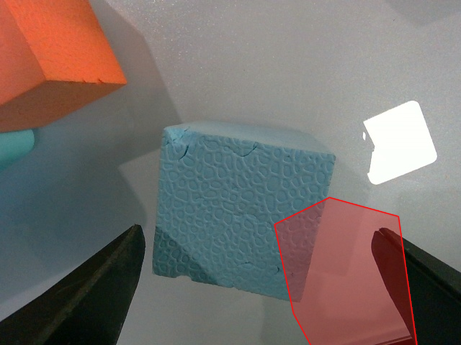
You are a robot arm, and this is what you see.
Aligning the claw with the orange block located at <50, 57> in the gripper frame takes 0.076m left and 0.055m up.
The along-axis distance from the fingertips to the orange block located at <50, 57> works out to 0.037m.
